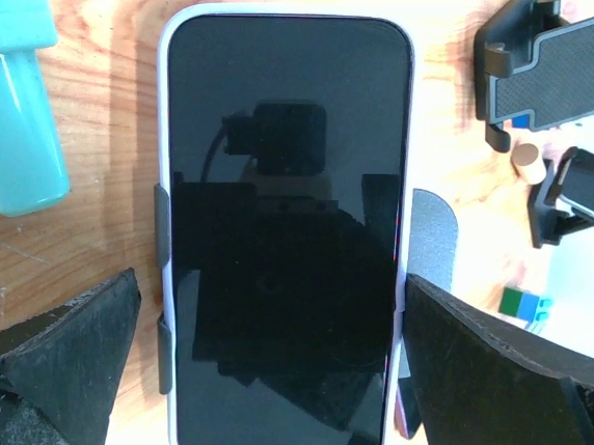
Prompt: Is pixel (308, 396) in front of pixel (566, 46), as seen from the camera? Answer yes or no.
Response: Yes.

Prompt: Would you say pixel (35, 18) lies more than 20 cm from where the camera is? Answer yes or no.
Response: No.

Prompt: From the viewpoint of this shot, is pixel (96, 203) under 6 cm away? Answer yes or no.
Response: No.

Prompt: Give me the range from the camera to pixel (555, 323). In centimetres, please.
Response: About 80.1 cm.

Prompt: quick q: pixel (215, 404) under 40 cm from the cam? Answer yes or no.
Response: Yes.

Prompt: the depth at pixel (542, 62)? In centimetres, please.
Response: Estimated at 30.0 cm.

